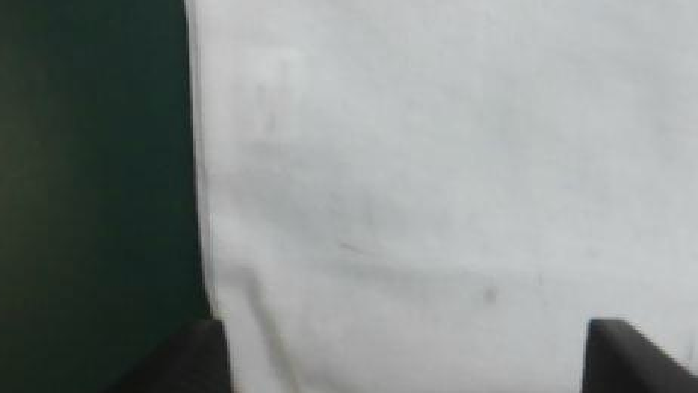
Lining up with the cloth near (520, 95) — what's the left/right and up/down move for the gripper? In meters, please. 0.027 metres to the right, 0.027 metres up
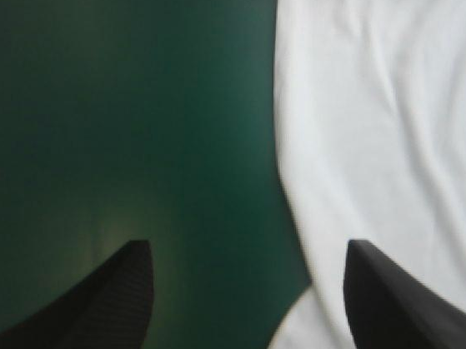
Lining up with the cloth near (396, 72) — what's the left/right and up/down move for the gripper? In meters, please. 0.106 metres to the right, 0.026 metres up
